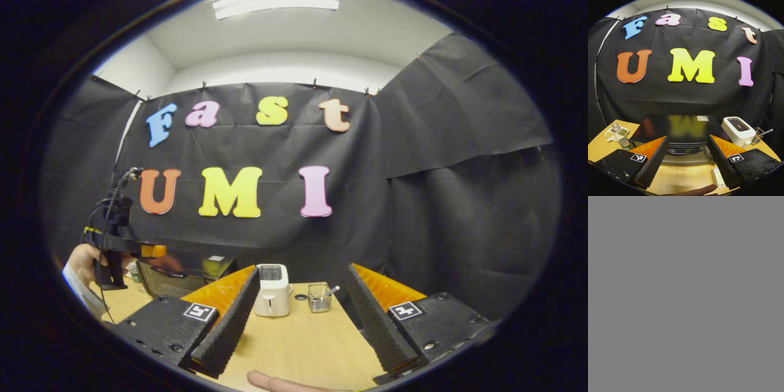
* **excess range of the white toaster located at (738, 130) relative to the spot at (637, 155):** 24 cm
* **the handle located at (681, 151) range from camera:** 20 cm
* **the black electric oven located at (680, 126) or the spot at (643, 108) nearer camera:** the black electric oven located at (680, 126)
